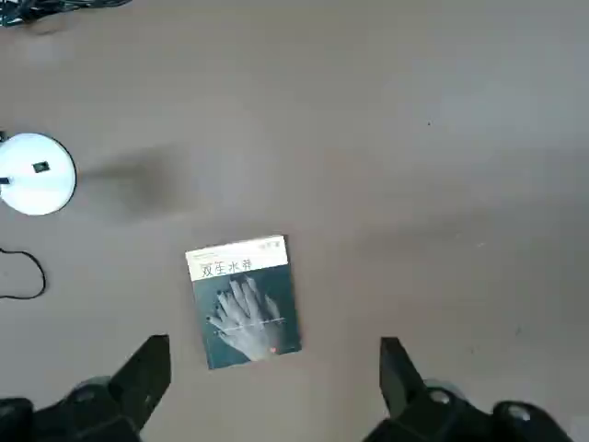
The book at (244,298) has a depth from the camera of 61 cm.
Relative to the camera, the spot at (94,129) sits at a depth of 60 cm.
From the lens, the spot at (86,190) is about 62 cm away.
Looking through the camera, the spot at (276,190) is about 61 cm away.
